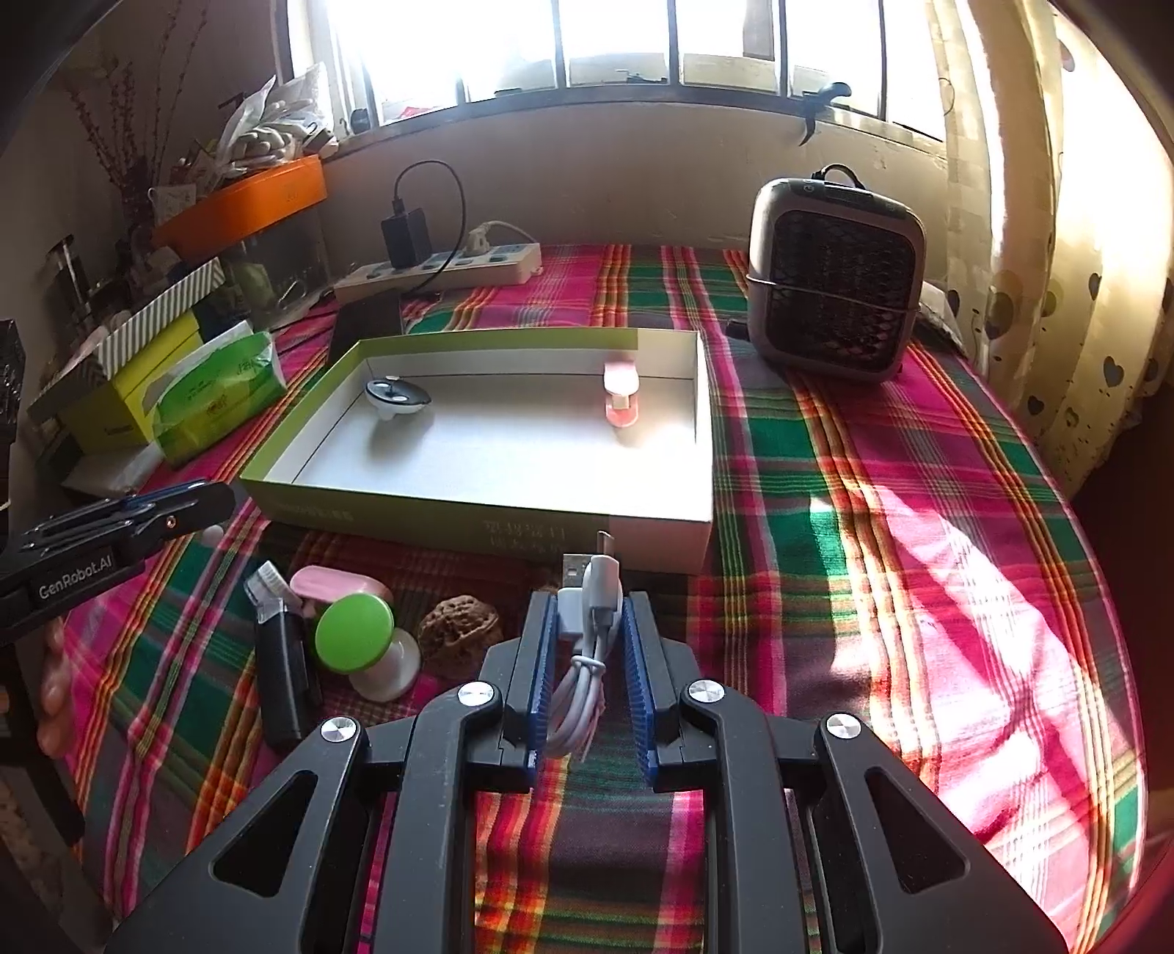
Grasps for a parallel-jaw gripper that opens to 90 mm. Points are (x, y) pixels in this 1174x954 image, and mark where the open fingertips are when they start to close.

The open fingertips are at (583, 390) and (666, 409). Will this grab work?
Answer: Yes

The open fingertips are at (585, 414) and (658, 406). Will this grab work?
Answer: Yes

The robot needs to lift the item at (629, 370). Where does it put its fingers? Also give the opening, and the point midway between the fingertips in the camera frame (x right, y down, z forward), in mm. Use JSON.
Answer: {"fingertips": [[588, 406], [656, 405]], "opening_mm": 39, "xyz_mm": [22, -50, 258]}

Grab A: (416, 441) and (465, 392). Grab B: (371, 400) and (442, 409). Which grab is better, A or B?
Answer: B

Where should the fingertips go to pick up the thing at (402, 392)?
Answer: [[372, 434], [426, 385]]

